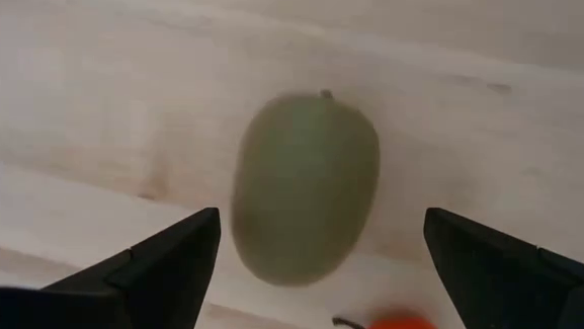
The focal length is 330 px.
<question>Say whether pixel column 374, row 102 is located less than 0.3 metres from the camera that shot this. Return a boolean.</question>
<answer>true</answer>
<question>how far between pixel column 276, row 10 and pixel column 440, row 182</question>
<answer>They're about 0.101 metres apart.</answer>
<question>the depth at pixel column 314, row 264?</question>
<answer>It's roughly 0.150 metres from the lens.</answer>
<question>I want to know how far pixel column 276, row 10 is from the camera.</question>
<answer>I'd say 0.139 metres.</answer>
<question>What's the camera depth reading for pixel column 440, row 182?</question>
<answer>0.139 metres.</answer>
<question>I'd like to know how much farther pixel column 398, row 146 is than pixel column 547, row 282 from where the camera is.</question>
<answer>About 0.078 metres.</answer>
